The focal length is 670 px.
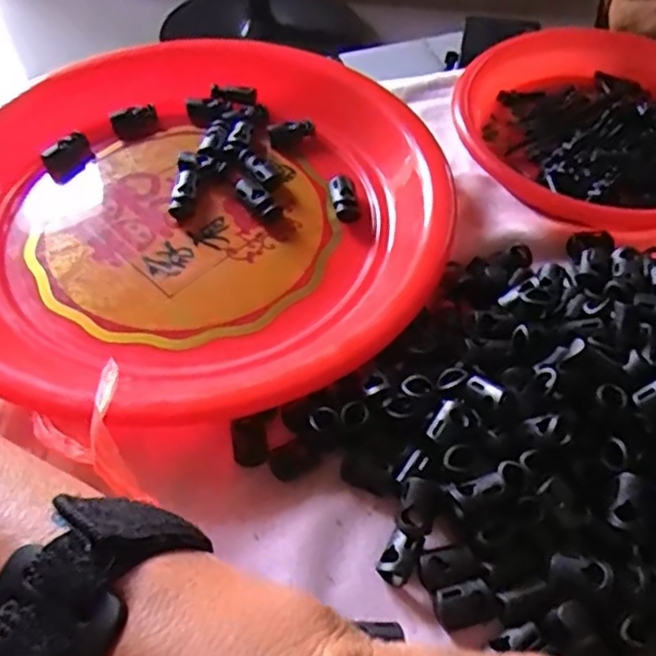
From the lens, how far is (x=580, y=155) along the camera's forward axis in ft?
1.216

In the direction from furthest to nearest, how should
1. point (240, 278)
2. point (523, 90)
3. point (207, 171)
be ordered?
point (523, 90), point (207, 171), point (240, 278)

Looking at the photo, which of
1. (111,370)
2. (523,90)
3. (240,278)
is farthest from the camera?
(523,90)

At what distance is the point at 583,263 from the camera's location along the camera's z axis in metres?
0.315

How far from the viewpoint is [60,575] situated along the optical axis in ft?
0.539

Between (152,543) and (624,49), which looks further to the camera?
(624,49)

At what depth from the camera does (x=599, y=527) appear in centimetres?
23.7

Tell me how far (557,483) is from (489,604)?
0.049m

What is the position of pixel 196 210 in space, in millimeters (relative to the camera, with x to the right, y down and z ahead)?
(-68, -61, 348)

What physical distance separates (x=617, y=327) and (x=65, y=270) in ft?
0.841

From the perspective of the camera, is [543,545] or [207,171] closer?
[543,545]

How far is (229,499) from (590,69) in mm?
345

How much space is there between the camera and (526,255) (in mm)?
331

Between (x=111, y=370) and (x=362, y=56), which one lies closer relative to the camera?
(x=111, y=370)

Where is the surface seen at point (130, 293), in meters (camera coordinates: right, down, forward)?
(-0.094, -0.017, 0.322)

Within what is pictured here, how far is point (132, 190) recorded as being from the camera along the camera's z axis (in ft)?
1.185

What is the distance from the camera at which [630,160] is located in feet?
1.202

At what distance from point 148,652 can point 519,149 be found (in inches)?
12.71

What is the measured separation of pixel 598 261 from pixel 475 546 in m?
0.149

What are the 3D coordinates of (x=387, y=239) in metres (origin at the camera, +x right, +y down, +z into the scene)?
(0.030, -0.045, 0.340)

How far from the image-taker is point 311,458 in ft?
0.882

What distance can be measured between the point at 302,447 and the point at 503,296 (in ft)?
0.376

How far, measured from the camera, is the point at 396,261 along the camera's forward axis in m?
0.323
